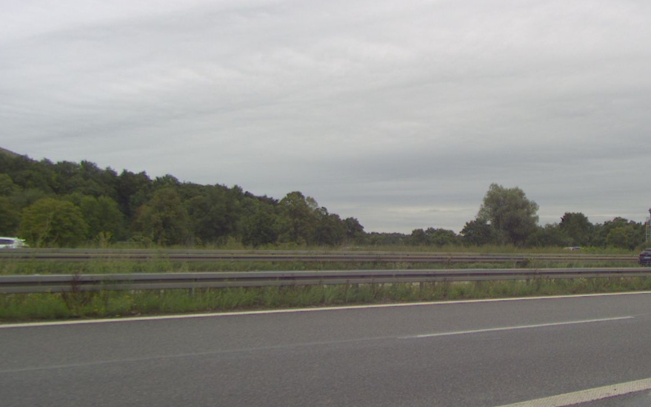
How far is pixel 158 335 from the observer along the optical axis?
8.95m

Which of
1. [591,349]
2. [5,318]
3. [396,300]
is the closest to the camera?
[591,349]

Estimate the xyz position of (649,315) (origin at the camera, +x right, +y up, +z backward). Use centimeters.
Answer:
(665, -220, -1135)

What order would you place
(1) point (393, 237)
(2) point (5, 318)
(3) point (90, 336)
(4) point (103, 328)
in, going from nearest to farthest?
(3) point (90, 336) < (4) point (103, 328) < (2) point (5, 318) < (1) point (393, 237)

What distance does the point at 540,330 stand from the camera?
9.34 meters

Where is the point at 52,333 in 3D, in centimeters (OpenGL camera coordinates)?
(-380, -178, -906)

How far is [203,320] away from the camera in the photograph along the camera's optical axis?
10414 millimetres

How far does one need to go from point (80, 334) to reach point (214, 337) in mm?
1854

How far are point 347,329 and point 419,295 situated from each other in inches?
219

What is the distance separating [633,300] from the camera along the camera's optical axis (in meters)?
14.3

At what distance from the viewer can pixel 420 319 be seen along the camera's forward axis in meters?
10.6

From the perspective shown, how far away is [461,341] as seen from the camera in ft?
27.8

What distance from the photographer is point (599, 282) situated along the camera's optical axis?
1818 centimetres

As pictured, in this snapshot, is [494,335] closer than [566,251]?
Yes

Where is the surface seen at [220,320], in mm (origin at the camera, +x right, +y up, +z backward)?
(-1714, -1887, -10321)

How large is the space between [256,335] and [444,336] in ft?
9.23

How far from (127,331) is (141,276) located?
10.7 feet

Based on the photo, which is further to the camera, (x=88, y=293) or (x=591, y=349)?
(x=88, y=293)

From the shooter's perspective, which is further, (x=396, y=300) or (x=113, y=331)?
(x=396, y=300)

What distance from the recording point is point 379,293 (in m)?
14.5

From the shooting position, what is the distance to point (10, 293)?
11.4m

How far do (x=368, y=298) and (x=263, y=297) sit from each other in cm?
240

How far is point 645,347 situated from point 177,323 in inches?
283
